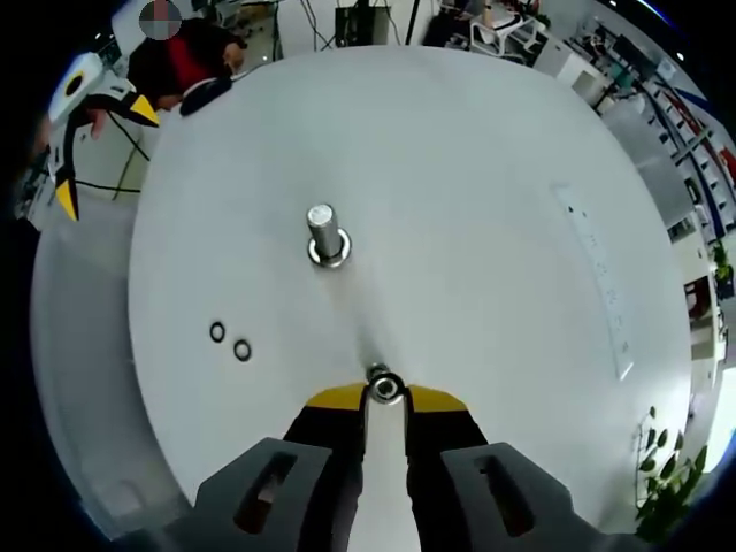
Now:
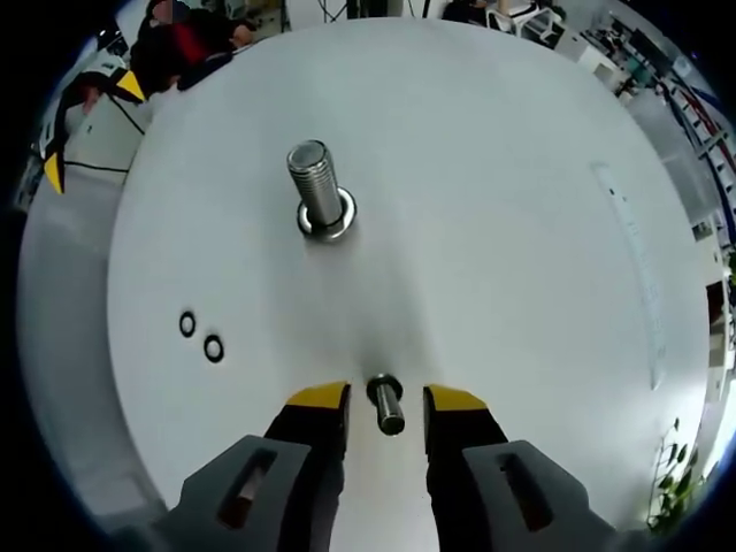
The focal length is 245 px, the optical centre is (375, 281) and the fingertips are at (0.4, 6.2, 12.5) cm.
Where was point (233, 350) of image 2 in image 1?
[260, 351]
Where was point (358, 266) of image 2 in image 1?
[356, 289]
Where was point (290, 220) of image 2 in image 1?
[300, 249]
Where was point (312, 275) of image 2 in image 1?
[319, 295]
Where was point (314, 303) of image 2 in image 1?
[323, 316]
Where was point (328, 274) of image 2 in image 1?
[332, 295]
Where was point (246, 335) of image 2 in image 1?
[269, 340]
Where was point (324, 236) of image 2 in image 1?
[328, 265]
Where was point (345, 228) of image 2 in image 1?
[343, 258]
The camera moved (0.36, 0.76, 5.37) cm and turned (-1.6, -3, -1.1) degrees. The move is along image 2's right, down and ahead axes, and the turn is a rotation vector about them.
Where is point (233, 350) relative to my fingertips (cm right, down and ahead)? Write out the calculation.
Same point in image 1: (260, 351)
Lens distortion: too large to triangulate
Depth: about 13.5 cm
Right of the camera: about -9.2 cm
Down from the camera: about 4.5 cm
Offset = (right, down, depth) - fingertips = (-9.2, 4.5, 13.5) - (0.4, 6.2, 12.5) = (-9.6, -1.7, 1.0) cm
Would closing now pinch that exact spot? no
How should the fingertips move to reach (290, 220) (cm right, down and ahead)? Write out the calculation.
Same point in image 1: (300, 249)
Lens distortion: too large to triangulate
Depth: about 15.5 cm
Right of the camera: about -5.8 cm
Down from the camera: about -4.2 cm
Offset = (right, down, depth) - fingertips = (-5.8, -4.2, 15.5) - (0.4, 6.2, 12.5) = (-6.2, -10.4, 3.0) cm
Would closing now pinch that exact spot? no
